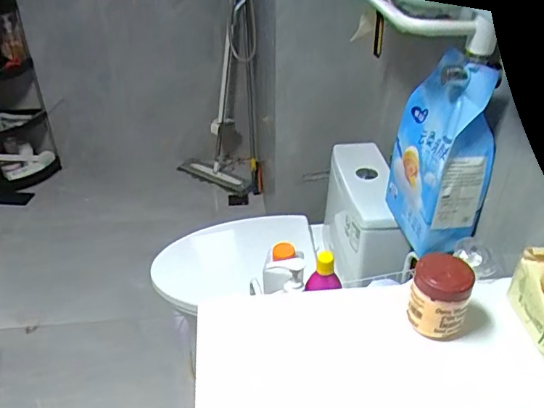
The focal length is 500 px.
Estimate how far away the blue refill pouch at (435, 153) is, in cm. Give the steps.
Edges: (457, 49), (419, 257)
Real span ≈ 40.3 cm
Span in the image = sqrt((457 - 419)^2 + (257 - 49)^2) = 211 px
Depth = focal length * real span / span in the image = 500 * 40.3 / 211 = 95.5 cm
